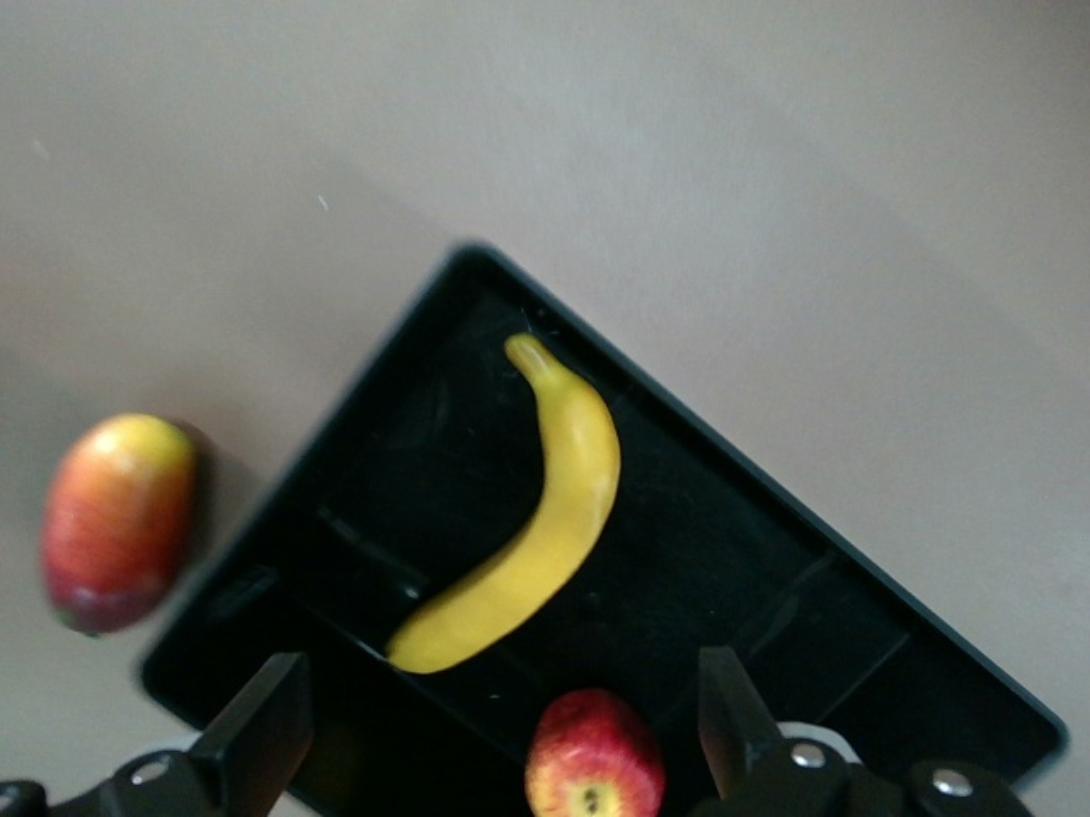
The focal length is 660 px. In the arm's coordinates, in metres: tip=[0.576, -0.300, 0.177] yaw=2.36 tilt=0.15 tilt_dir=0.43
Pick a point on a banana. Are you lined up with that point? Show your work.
Banana: at (573, 494)
Going straight down, the gripper lands at: (545, 470)
Gap right in the picture ≈ 0.013 m
Gap up in the picture ≈ -0.011 m
Picture right, in the arm's axes = (cos(yaw), sin(yaw)) = (cos(2.36), sin(2.36)) = (-0.710, 0.704)
Picture up, in the arm's axes = (-sin(yaw), cos(yaw)) = (-0.704, -0.710)
Move = gap right · picture right + gap up · picture up = 0.013 · (-0.710, 0.704) + (-0.011) · (-0.704, -0.710) = (-0.001, 0.017) m
Target = tip + move = (0.576, -0.300) + (-0.001, 0.017) = (0.575, -0.283) m
Length of the move = √((-0.001)² + 0.017²) = 0.017 m
Lined up (within 0.02 m)? 0.017 < 0.02, so yes
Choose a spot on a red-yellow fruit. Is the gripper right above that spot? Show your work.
Red-yellow fruit: at (116, 519)
Going straight down, the gripper lands at: (545, 470)
Gap right in the picture ≈ -0.207 m
Gap up in the picture ≈ -0.020 m
Picture right, in the arm's axes = (cos(yaw), sin(yaw)) = (cos(2.36), sin(2.36)) = (-0.710, 0.704)
Picture up, in the arm's axes = (-sin(yaw), cos(yaw)) = (-0.704, -0.710)
Move = gap right · picture right + gap up · picture up = -0.207 · (-0.710, 0.704) + (-0.020) · (-0.704, -0.710) = (0.161, -0.132) m
Target = tip + move = (0.576, -0.300) + (0.161, -0.132) = (0.737, -0.432) m
Length of the move = √(0.161² + (-0.132)²) = 0.208 m
Lined up (within 0.02 m)? 0.208 ≥ 0.02, so no
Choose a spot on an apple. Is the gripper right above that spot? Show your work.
Apple: at (590, 761)
Going straight down, the gripper lands at: (545, 470)
Gap right in the picture ≈ 0.021 m
Gap up in the picture ≈ -0.139 m
Picture right, in the arm's axes = (cos(yaw), sin(yaw)) = (cos(2.36), sin(2.36)) = (-0.710, 0.704)
Picture up, in the arm's axes = (-sin(yaw), cos(yaw)) = (-0.704, -0.710)
Move = gap right · picture right + gap up · picture up = 0.021 · (-0.710, 0.704) + (-0.139) · (-0.704, -0.710) = (0.083, 0.113) m
Target = tip + move = (0.576, -0.300) + (0.083, 0.113) = (0.659, -0.187) m
Length of the move = √(0.083² + 0.113²) = 0.140 m
Lined up (within 0.02 m)? 0.140 ≥ 0.02, so no
